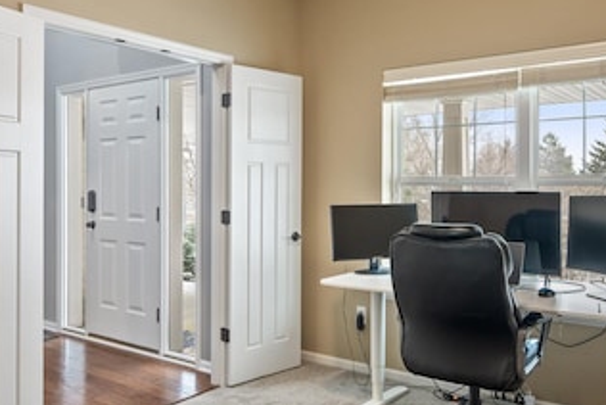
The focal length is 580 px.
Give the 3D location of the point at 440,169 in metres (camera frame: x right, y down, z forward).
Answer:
(0.89, -0.21, 3.71)

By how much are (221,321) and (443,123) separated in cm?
191

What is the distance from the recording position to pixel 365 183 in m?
3.93

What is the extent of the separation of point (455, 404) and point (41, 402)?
7.30 ft

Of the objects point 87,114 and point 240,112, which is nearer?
point 240,112

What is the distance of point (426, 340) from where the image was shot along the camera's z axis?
2.64m

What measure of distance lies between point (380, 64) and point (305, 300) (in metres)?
1.77

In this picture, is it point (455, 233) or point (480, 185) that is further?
point (480, 185)

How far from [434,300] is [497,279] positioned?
307 mm

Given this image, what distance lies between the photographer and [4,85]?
98.7 inches

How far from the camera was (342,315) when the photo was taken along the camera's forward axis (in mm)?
4089

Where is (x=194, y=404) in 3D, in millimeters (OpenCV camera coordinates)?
(-626, 1172, 3453)

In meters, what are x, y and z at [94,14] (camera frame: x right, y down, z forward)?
(-1.07, -0.97, 2.99)

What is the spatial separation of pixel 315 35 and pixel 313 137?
748mm

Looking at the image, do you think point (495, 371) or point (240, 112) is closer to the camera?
point (495, 371)

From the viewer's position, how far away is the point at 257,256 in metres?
3.84

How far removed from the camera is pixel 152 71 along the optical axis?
176 inches

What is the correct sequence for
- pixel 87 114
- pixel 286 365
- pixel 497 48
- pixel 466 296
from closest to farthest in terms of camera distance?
pixel 466 296
pixel 497 48
pixel 286 365
pixel 87 114

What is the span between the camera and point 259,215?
384 cm

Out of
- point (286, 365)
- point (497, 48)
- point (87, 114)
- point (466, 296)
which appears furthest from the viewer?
point (87, 114)

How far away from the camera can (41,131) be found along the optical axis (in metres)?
2.71

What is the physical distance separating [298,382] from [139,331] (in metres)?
1.49

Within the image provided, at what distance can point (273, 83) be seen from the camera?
3908mm
